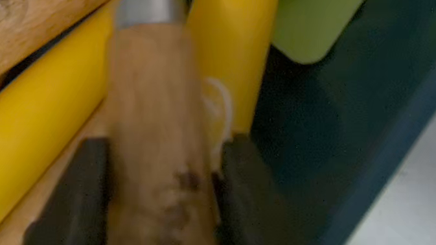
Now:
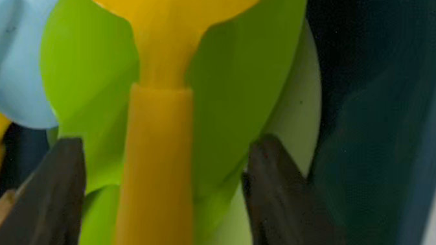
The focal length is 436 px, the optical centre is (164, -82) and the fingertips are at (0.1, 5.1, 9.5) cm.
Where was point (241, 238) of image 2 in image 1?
[318, 3]
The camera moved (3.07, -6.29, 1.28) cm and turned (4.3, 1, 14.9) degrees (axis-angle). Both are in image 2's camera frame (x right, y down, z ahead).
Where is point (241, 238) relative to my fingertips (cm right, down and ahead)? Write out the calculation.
In image 1: (318, 3)
Lens distortion: small
With the camera's turn undone = (318, 3) rotated by (-4.3, -1, -14.9) degrees = (333, -6)
Shift in y = -6 - 238 = -244 px
Pixels from centre = -6 - (-82) = 76 px
Depth = (focal length * move down - pixels from centre * move ahead) / shift = (436 * (-6.29) - 76 * 1.28) / (-244) = (-2742.44 - 97.28) / (-244) = -2839.72 / (-244) = 11.6 cm
Right of the camera: about 2.1 cm
Down from the camera: about 7.9 cm
From the fingertips = (right, down, depth) - fingertips = (2.1, 7.9, 11.6) - (0.1, 5.1, 9.5) = (2.0, 2.8, 2.1) cm
Between the fingers? no
